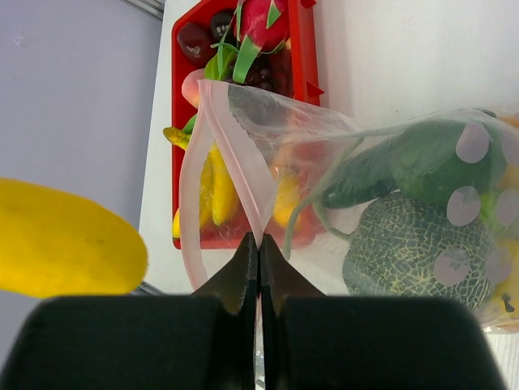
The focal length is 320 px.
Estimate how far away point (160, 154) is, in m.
0.764
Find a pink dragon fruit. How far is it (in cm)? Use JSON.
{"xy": [262, 28], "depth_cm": 45.6}
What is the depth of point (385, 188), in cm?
23.5
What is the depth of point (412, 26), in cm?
39.2
